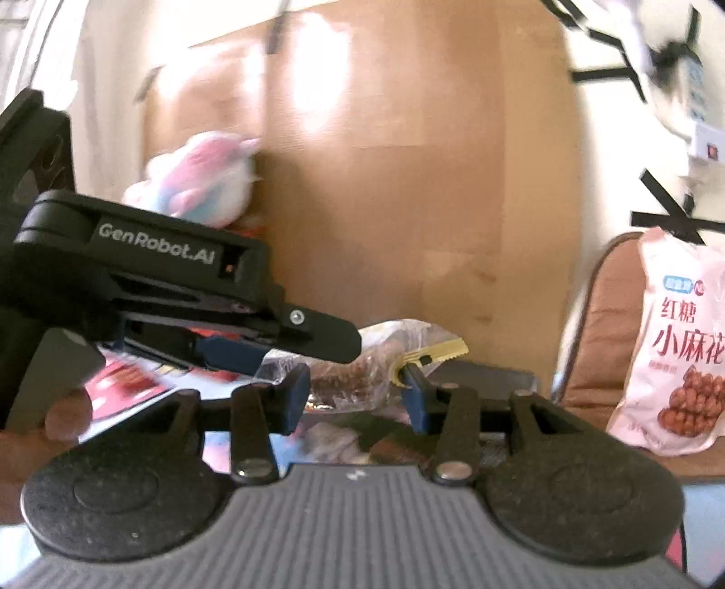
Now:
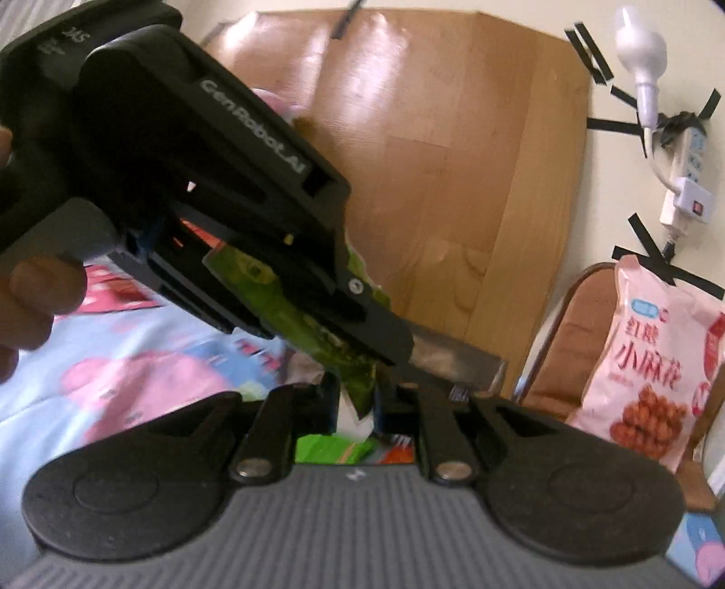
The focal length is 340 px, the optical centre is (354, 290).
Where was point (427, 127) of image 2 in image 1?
[394, 127]
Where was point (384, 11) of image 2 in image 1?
[314, 9]
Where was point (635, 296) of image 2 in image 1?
[665, 272]
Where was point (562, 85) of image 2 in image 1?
[532, 42]
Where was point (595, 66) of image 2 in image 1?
[562, 10]
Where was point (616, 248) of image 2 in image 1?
[633, 213]
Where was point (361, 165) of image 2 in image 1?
[334, 187]
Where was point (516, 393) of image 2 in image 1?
[554, 390]
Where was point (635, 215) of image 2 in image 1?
[646, 172]
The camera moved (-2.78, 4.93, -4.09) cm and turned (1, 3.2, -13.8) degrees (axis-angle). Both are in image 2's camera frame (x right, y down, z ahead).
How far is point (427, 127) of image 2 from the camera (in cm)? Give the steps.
Match in image 1: (394, 127)
Lens distortion: too large to triangulate
Estimated depth ≈ 40.6 cm
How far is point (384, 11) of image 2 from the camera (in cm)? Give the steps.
Match in image 1: (314, 9)
Lens distortion: too large to triangulate
Estimated depth ≈ 40.0 cm
